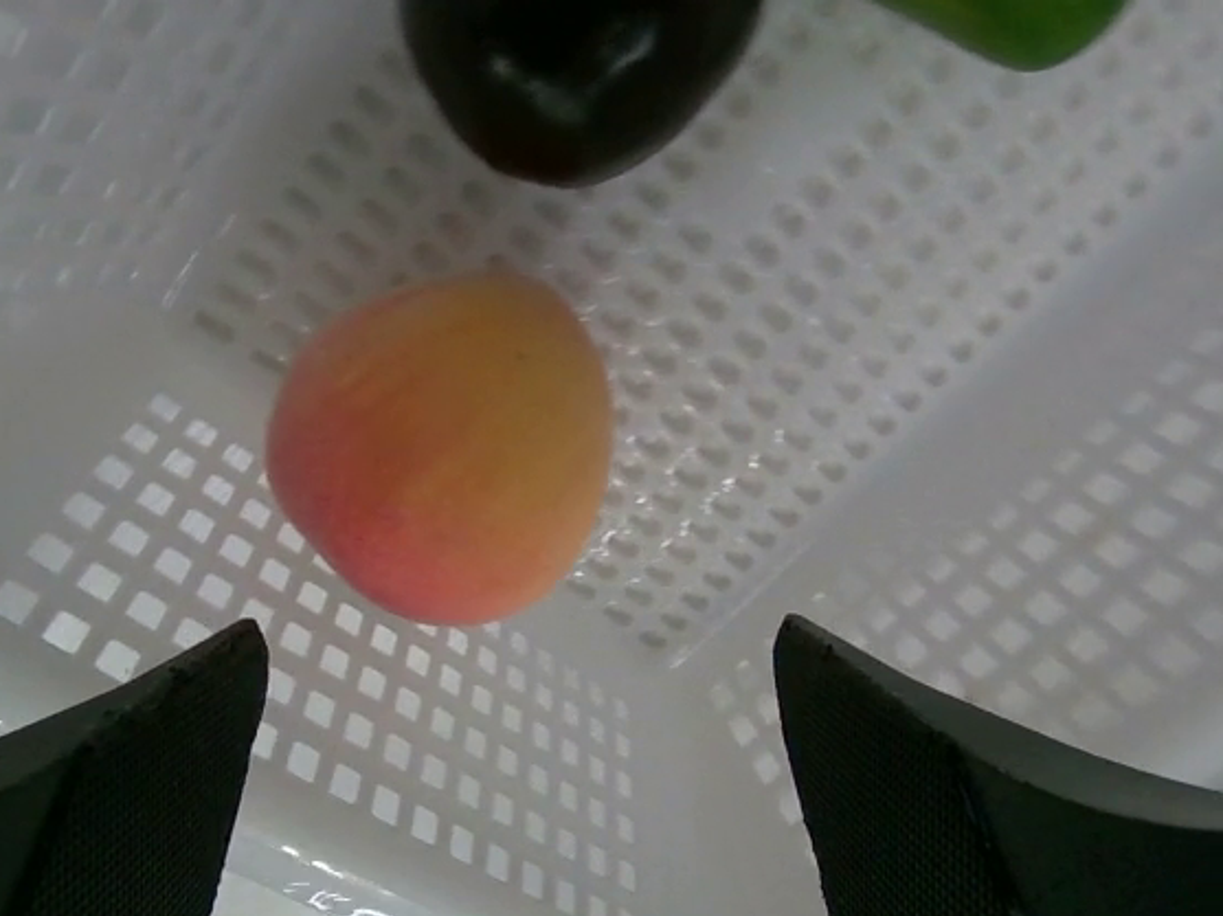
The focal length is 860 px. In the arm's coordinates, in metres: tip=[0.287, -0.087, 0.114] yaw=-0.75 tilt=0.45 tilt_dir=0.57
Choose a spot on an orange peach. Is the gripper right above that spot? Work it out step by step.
Orange peach: at (440, 433)
Going straight down, the gripper lands at: (504, 573)
Error right in the image ≈ -0.011 m
Error up in the image ≈ 0.028 m
Image right, in the arm's axes = (cos(yaw), sin(yaw)) = (cos(-0.75), sin(-0.75)) = (0.732, -0.682)
Image up, in the arm's axes = (-sin(yaw), cos(yaw)) = (0.682, 0.732)
Move = error right × image right + error up × image up = -0.011 × (0.732, -0.682) + 0.028 × (0.682, 0.732) = (0.011, 0.028) m
Target = tip + move = (0.287, -0.087) + (0.011, 0.028) = (0.298, -0.059) m
Distance to move = √(0.011² + 0.028²) = 0.030 m
Lined up (within 0.02 m)? 0.030 ≥ 0.02, so no
